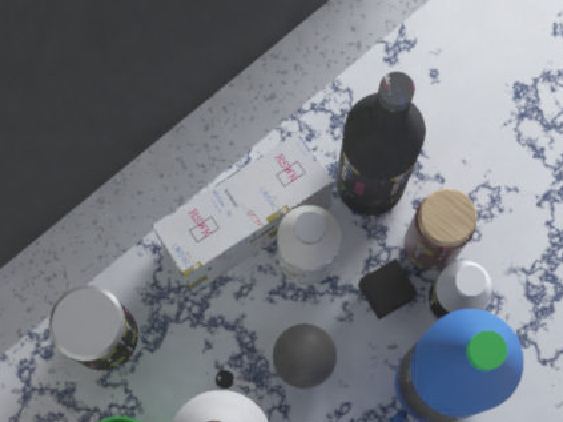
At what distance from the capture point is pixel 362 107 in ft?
3.34

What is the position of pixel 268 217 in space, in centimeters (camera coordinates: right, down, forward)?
(-1.3, 0.7, 111.0)

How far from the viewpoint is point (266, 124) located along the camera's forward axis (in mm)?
2027

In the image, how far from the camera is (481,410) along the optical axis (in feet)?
3.06

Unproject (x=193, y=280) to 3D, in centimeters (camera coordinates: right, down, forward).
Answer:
(-9.0, 7.1, 113.4)

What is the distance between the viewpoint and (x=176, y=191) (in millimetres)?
1998

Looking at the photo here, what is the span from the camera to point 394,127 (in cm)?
98.2

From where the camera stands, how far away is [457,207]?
1.08 m

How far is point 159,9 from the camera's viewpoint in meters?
1.57

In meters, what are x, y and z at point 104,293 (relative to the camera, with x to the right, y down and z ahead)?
(-0.172, 0.080, 1.083)

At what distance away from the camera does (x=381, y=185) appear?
3.573ft

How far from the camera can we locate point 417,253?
1.15 meters
